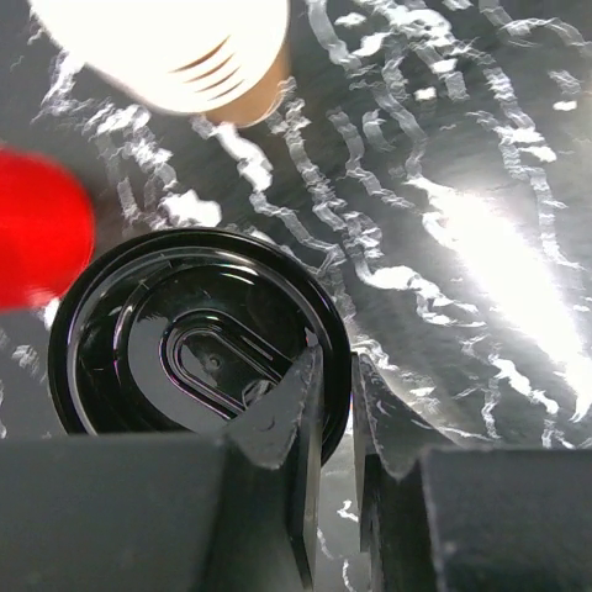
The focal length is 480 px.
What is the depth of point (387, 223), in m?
0.323
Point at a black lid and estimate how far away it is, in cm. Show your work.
Position in the image: (185, 323)
Opposite edges: (54, 321), (349, 354)
Size in the image = sqrt((349 - 54)^2 + (354 - 321)^2) = 297 px
Physical size ≈ 8.6 cm
Depth = focal length * physical size / size in the image = 480 * 8.6 / 297 = 13.9 cm
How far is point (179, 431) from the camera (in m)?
0.163
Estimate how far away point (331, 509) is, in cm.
34.6
